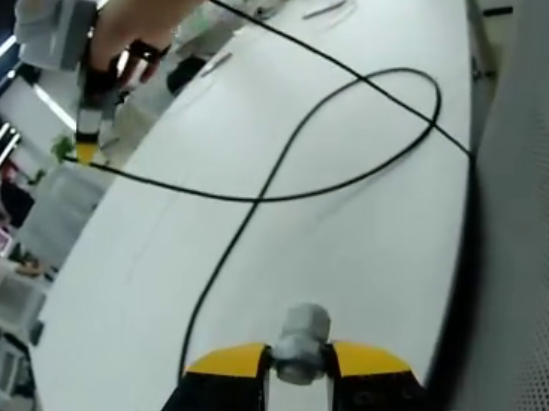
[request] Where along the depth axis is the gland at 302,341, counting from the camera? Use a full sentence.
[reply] From the look of it, the gland at 302,341 is 11.1 cm from the camera.
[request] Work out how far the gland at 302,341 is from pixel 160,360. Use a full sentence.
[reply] Taking depth into account, the gland at 302,341 and pixel 160,360 are 36.9 cm apart.
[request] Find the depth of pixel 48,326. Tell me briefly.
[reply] The camera sees pixel 48,326 at a depth of 76.3 cm.
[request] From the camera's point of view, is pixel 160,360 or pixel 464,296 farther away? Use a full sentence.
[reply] Of pixel 464,296 and pixel 160,360, the camera is farther from pixel 160,360.
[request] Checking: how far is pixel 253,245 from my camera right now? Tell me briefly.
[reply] The z-distance from the camera to pixel 253,245 is 41.9 cm.
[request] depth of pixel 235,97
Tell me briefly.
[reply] Measured from the camera, pixel 235,97 is 82.6 cm away.
